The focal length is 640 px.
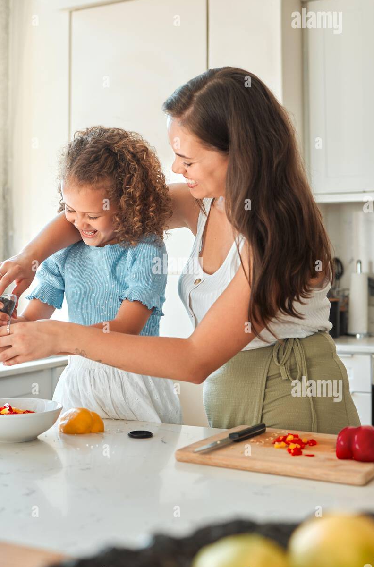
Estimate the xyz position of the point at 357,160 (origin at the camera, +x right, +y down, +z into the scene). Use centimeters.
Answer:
(84, -61, 319)

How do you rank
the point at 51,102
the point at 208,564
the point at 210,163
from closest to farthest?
the point at 208,564 → the point at 210,163 → the point at 51,102

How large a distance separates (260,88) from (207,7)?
6.70 ft

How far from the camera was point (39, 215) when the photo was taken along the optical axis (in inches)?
140

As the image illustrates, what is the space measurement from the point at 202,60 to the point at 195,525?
8.98 ft

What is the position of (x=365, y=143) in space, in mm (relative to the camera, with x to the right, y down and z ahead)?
(877, -688, 3175)

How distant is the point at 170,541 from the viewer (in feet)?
1.67

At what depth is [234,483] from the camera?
1.01m

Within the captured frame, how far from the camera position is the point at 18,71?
3.63 meters

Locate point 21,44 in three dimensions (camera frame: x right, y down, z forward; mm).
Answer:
(-936, -1351, 3632)

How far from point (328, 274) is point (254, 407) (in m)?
0.33

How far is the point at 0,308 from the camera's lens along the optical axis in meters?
1.42

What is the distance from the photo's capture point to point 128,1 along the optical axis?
335 cm

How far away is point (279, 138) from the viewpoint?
4.42ft

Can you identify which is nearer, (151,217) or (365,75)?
(151,217)

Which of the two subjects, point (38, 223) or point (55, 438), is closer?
point (55, 438)

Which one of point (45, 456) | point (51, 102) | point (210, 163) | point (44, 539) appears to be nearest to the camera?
point (44, 539)

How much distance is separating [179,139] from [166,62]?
2019 millimetres

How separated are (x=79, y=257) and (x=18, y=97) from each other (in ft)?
7.57

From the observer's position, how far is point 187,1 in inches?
126

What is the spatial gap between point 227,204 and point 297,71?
6.98 ft

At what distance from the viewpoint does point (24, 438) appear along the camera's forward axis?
1258mm

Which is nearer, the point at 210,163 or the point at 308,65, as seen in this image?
the point at 210,163
